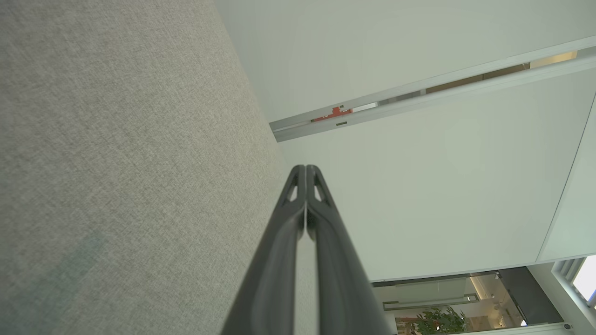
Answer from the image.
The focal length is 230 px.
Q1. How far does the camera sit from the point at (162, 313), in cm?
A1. about 16.0 centimetres

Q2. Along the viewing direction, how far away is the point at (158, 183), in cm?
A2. about 17.7 centimetres

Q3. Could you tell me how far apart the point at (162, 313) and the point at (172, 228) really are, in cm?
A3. about 6.1 centimetres

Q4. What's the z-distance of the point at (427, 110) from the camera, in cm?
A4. about 69.9 centimetres

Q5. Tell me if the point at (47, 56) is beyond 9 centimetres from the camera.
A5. yep

